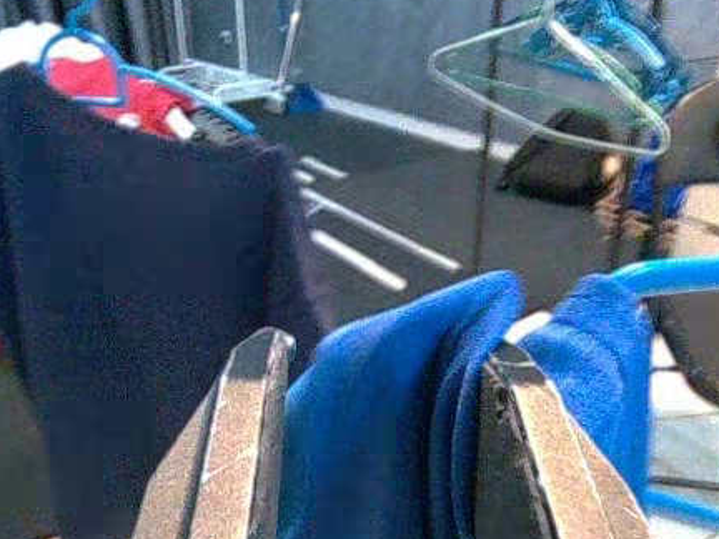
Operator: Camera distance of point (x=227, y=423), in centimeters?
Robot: approx. 8.1cm
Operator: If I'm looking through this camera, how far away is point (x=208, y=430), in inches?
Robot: approx. 3.2in
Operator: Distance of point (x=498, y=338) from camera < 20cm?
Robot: yes
